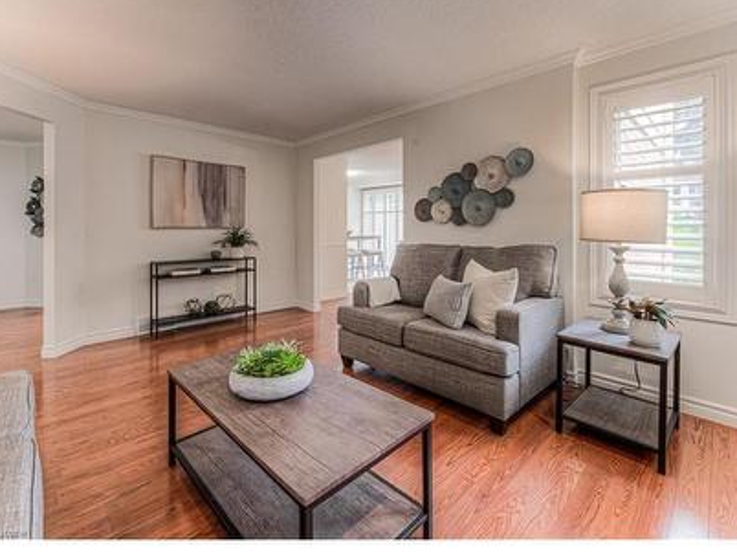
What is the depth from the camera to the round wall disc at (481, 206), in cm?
301.2
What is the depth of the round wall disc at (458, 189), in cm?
316.6
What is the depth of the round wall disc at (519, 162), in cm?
276.1
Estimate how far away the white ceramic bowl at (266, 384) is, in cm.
136.6
